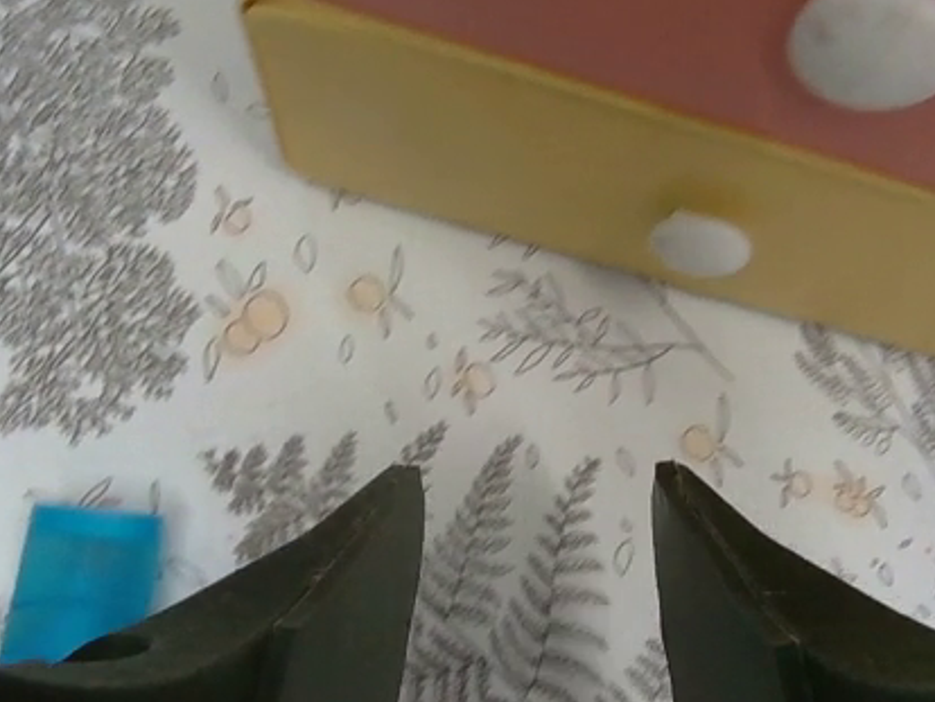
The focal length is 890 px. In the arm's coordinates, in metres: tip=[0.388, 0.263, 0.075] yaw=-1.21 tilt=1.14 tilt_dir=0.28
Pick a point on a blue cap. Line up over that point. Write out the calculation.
Blue cap: pixel (86, 576)
Where the gripper would land: (493, 518)
Error right in the picture ≈ -0.083 m
Error up in the picture ≈ -0.014 m
Picture right, in the arm's axes = (cos(yaw), sin(yaw)) = (cos(-1.21), sin(-1.21)) = (0.353, -0.936)
Picture up, in the arm's axes = (-sin(yaw), cos(yaw)) = (0.936, 0.353)
Move = error right · picture right + error up · picture up = -0.083 · (0.353, -0.936) + (-0.014) · (0.936, 0.353) = (-0.042, 0.073) m
Target = tip + move = (0.388, 0.263) + (-0.042, 0.073) = (0.346, 0.336) m
Length of the move = √((-0.042)² + 0.073²) = 0.084 m
Lined up already (within 0.02 m)? 0.084 ≥ 0.02, so no
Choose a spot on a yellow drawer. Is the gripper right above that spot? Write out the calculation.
Yellow drawer: pixel (403, 118)
Where the gripper would land: (493, 518)
Error right in the picture ≈ -0.024 m
Error up in the picture ≈ 0.071 m
Picture right, in the arm's axes = (cos(yaw), sin(yaw)) = (cos(-1.21), sin(-1.21)) = (0.353, -0.936)
Picture up, in the arm's axes = (-sin(yaw), cos(yaw)) = (0.936, 0.353)
Move = error right · picture right + error up · picture up = -0.024 · (0.353, -0.936) + 0.071 · (0.936, 0.353) = (0.058, 0.048) m
Target = tip + move = (0.388, 0.263) + (0.058, 0.048) = (0.446, 0.311) m
Length of the move = √(0.058² + 0.048²) = 0.075 m
Lined up (within 0.02 m)? 0.075 ≥ 0.02, so no
